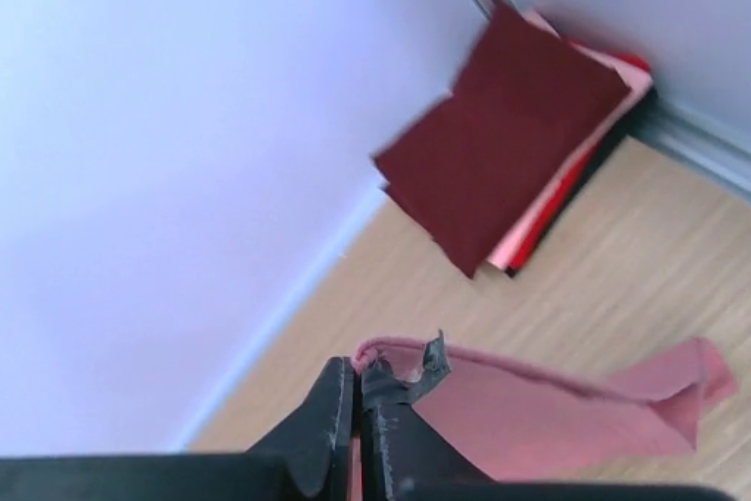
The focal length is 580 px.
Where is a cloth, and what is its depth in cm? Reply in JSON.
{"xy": [471, 166], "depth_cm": 61.4}
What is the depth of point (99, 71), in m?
0.570
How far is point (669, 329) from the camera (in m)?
0.520
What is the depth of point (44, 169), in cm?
60.1
